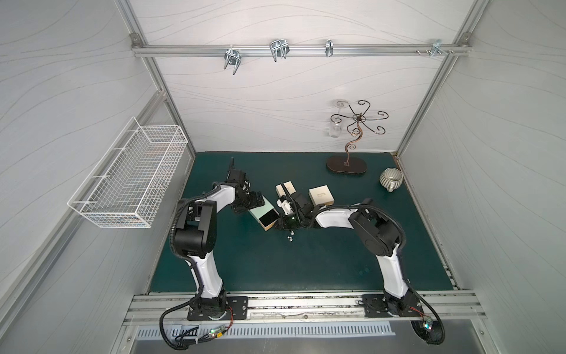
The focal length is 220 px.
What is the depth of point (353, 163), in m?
1.172
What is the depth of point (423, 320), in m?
0.732
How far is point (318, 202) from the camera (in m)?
0.998
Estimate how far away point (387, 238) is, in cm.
54.1
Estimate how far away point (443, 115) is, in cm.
93.9
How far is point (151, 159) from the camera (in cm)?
77.0
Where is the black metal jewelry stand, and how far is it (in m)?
(356, 165), 1.173 m
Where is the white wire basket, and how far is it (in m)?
(151, 157), 0.772 m
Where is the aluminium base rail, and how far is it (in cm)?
(335, 306), 76.8 cm
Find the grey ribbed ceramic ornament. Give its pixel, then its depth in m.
(392, 178), 1.109 m
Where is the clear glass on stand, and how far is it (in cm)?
(335, 124), 105.4 cm
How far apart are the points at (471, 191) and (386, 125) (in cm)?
39.3
